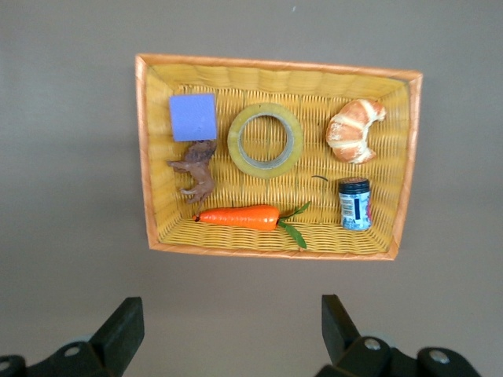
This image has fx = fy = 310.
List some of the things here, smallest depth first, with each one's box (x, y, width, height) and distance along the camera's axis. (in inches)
blue square block: [169, 93, 48, 48], 16.3 in
croissant: [326, 99, 60, 64], 17.5 in
yellow tape roll: [228, 103, 75, 76], 17.7 in
brown animal figurine: [167, 140, 50, 74], 18.3 in
yellow wicker basket: [136, 54, 286, 206], 18.3 in
blue jar: [339, 177, 33, 54], 18.5 in
orange carrot: [193, 202, 117, 46], 19.3 in

